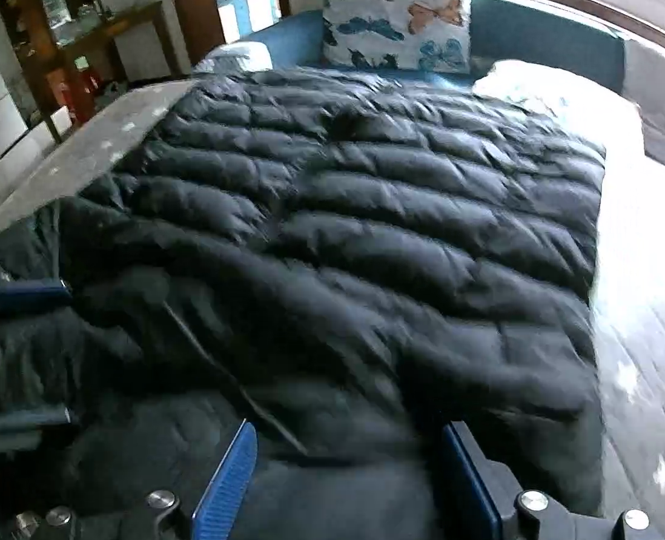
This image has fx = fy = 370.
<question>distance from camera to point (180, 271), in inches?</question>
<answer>8.8 inches</answer>
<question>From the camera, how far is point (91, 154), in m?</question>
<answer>0.463 metres</answer>
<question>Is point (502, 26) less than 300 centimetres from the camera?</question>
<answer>yes</answer>
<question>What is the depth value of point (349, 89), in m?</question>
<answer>0.386 metres</answer>
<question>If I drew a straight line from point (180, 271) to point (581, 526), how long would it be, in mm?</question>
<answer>235 millimetres</answer>
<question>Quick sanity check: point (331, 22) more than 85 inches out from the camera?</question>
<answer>no</answer>
